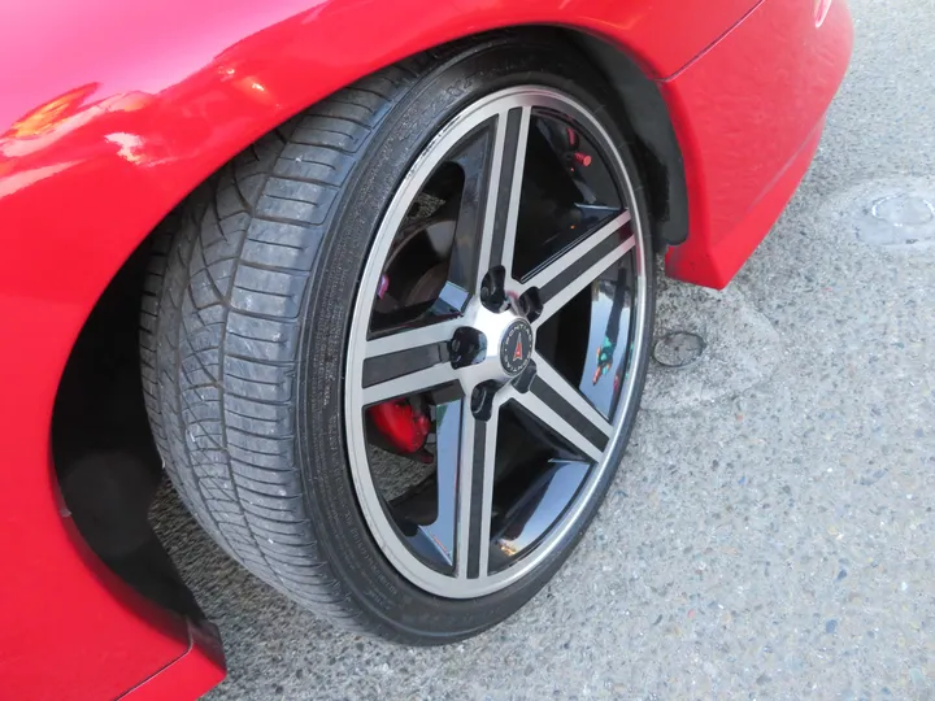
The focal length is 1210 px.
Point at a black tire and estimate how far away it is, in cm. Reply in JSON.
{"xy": [292, 335], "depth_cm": 119.5}
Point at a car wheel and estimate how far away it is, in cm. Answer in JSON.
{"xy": [407, 340], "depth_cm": 134.0}
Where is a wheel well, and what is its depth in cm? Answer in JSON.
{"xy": [113, 381], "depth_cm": 143.7}
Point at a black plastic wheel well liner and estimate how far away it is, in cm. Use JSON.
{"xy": [644, 135], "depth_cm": 159.1}
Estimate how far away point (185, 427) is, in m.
1.28
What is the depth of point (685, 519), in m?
1.69
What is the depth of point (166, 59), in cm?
106.7
